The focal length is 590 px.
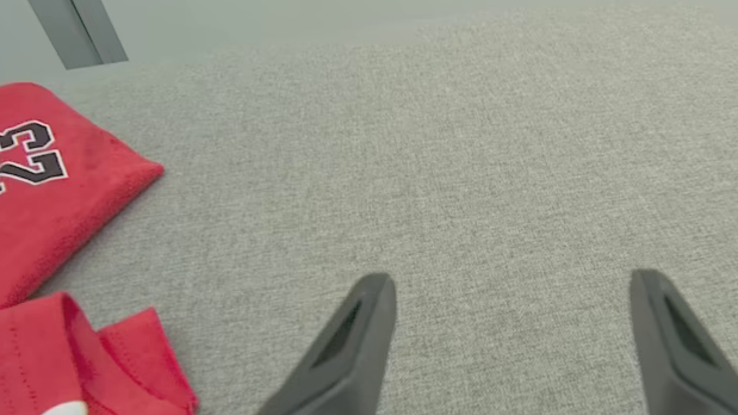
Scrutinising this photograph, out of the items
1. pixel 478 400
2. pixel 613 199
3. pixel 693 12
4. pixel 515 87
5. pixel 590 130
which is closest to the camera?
pixel 478 400

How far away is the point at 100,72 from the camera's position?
0.428m

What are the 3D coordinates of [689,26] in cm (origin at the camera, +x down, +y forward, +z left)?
(-12.5, 37.2, -21.6)

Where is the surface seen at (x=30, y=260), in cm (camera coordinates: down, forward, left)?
(2.0, 23.9, 12.2)

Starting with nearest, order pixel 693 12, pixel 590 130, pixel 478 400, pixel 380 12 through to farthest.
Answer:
pixel 478 400 → pixel 590 130 → pixel 693 12 → pixel 380 12

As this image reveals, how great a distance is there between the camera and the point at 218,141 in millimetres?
313

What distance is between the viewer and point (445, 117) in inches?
11.87

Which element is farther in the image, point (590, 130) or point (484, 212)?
point (590, 130)

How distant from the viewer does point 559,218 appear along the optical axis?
0.230 m

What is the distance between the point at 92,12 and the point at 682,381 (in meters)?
0.801

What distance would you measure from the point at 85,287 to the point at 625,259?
20.3 cm

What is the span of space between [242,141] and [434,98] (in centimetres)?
10.0

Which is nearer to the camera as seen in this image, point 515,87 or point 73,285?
point 73,285

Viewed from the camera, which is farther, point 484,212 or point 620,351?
point 484,212

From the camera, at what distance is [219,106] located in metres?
0.345

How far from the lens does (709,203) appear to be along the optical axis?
223 mm

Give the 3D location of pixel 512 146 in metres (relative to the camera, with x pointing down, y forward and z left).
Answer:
(-0.029, 0.274, -0.068)

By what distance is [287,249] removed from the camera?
0.240 m

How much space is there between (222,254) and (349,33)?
233mm

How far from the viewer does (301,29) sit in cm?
77.3

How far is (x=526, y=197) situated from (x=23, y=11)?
70.7 cm

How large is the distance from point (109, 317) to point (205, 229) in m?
0.050

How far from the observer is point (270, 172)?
283 mm
